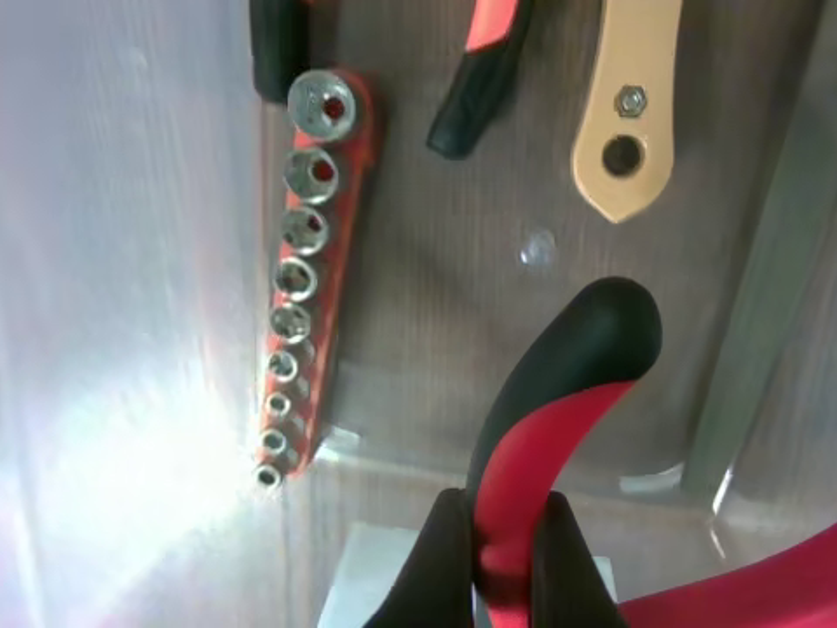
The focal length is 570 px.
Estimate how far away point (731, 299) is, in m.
0.168
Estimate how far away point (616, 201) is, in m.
0.142
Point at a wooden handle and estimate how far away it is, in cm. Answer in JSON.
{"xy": [623, 140], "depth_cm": 13.9}
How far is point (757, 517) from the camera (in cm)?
19.2
